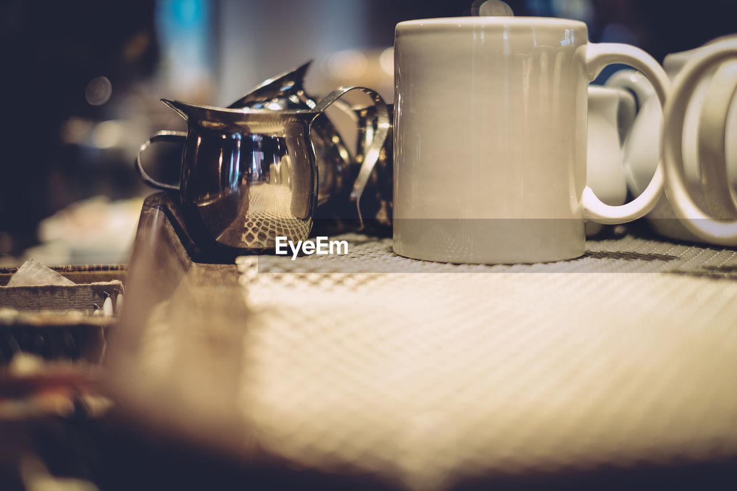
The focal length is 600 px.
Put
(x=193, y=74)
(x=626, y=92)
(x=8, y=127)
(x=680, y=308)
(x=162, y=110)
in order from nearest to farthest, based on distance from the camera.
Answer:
1. (x=680, y=308)
2. (x=626, y=92)
3. (x=8, y=127)
4. (x=162, y=110)
5. (x=193, y=74)

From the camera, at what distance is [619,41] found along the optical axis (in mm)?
1651

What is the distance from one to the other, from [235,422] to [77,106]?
2391mm

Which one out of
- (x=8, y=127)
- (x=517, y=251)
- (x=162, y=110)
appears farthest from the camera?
(x=162, y=110)

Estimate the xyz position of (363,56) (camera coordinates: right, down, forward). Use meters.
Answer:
(-0.03, -0.98, 3.13)

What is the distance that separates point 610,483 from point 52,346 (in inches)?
10.3

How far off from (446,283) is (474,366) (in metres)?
0.07

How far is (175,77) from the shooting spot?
9.52 ft

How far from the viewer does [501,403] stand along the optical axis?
240 millimetres

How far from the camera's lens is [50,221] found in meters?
1.87

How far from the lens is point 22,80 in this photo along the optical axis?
210 centimetres

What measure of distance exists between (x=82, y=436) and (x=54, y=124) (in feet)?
7.34

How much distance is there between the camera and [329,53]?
3.14m

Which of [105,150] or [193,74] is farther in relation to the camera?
[193,74]

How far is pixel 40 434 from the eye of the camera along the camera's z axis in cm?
24

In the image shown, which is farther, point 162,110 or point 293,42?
point 293,42

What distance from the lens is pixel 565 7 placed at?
6.14 feet

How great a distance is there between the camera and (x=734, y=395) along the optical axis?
258 mm

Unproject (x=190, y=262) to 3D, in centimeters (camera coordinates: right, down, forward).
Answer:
(-11, 1, 37)

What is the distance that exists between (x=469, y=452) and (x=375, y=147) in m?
0.28

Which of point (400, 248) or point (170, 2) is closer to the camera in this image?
point (400, 248)

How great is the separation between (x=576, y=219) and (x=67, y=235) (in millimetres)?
1660

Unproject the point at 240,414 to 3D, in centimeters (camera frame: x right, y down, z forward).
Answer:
(-5, 7, 23)
